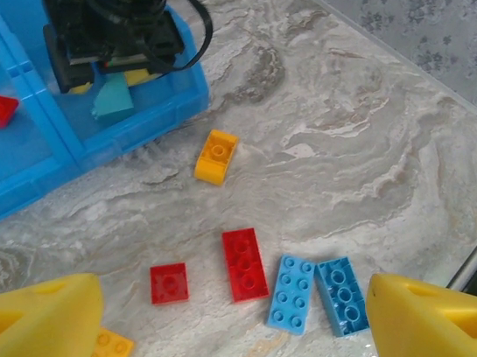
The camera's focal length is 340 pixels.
Query: Zoomed in at the top of this image and scrolling down, which of the small red lego located at 247,276 or the orange-yellow curved brick located at 113,347 comes into view first?
Result: the small red lego
Query: To switch this shot from landscape to portrait, suppose you rotate it a quarter turn to the left, counterclockwise. Would the small red lego located at 247,276 then sit below or above the orange-yellow curved brick located at 113,347?
Result: above
Query: If the orange-yellow curved brick located at 113,347 and the small red lego located at 247,276 traded places, would the orange-yellow curved brick located at 113,347 end up to the left or right of the small red lego located at 247,276?
Result: right
